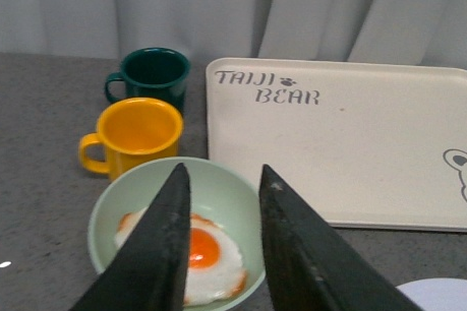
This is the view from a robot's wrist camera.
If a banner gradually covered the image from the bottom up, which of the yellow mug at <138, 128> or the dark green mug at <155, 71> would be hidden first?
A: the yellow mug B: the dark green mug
A
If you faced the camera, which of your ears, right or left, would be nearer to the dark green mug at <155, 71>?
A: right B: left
A
